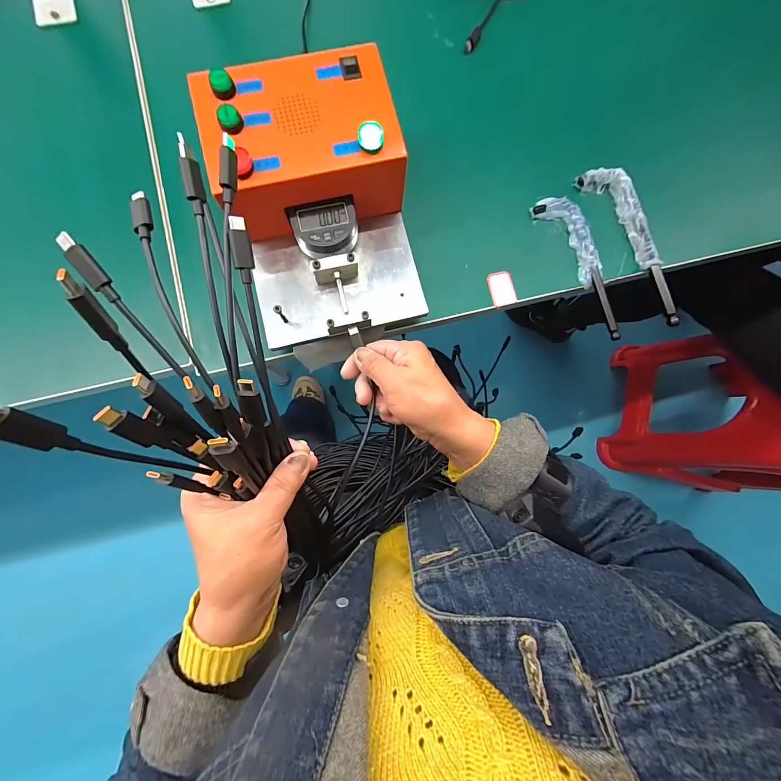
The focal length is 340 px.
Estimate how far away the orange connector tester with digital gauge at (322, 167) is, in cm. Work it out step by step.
Edges: (284, 57), (343, 333)
True size ≈ 25.0 cm
Size in the image = √((343 − 284)² + (333 − 57)²) = 282 px
Depth = focal length × true size / size in the image = 340 × 25.0 / 282 = 30.1 cm
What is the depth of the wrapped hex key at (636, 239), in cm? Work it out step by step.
Edges: (578, 176), (679, 322)
True size ≈ 18.3 cm
Size in the image = √((679 − 578)² + (322 − 176)²) = 178 px
Depth = focal length × true size / size in the image = 340 × 18.3 / 178 = 35.0 cm
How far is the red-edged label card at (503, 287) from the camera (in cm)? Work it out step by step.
Edges: (497, 272), (506, 306)
True size ≈ 3.6 cm
Size in the image = √((506 − 497)² + (306 − 272)²) = 35 px
Depth = focal length × true size / size in the image = 340 × 3.6 / 35 = 35.0 cm
